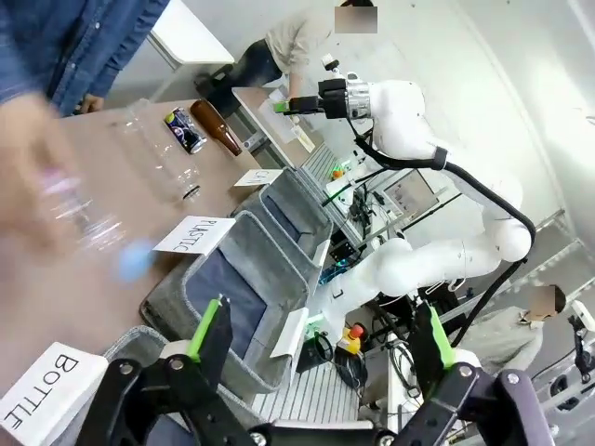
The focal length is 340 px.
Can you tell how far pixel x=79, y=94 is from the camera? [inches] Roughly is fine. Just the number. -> 22
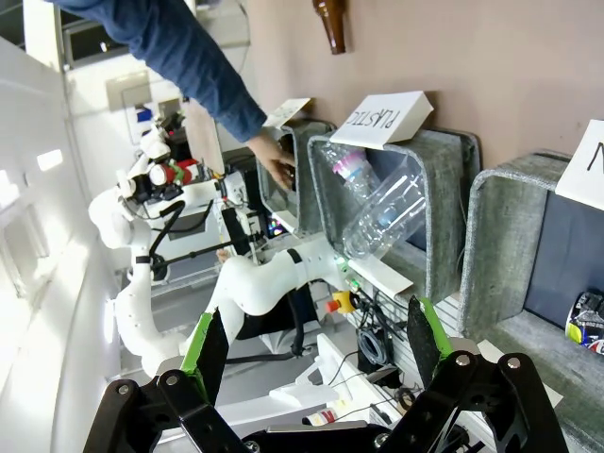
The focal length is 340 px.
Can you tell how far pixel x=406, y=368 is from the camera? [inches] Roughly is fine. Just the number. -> 37
